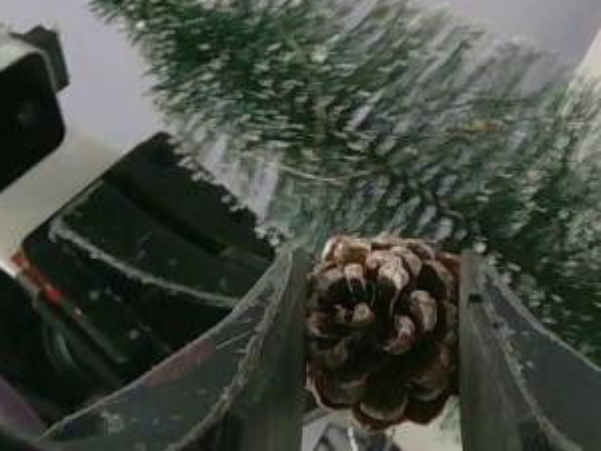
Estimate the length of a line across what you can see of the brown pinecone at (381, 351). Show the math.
Physical size ~ 3.5 cm
Edges: (380, 428), (384, 235)
Size in the image = sqrt((384 - 380)**2 + (428 - 235)**2) = 193 px
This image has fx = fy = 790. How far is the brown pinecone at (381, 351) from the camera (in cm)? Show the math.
Depth = focal length * physical size / size in the image = 790 * 3.5 / 193 = 14.3 cm
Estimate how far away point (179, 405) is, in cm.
8.0
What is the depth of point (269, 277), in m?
0.129
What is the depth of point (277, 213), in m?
0.204
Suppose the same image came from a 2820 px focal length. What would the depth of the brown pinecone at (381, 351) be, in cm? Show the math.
Depth = focal length * physical size / size in the image = 2820 * 3.5 / 193 = 51.1 cm
